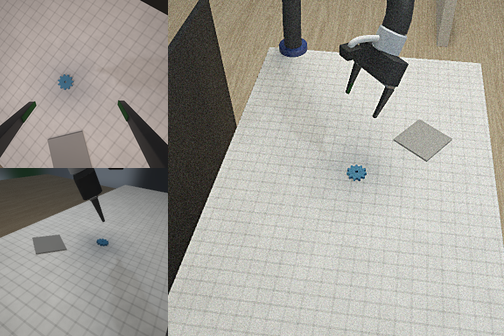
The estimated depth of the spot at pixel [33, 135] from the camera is 0.281 m.
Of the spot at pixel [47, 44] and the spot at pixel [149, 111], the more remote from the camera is the spot at pixel [47, 44].
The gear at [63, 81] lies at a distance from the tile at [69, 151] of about 0.202 m.
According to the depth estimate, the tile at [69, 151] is 0.260 m from the camera.
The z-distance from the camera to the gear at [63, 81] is 0.275 m.
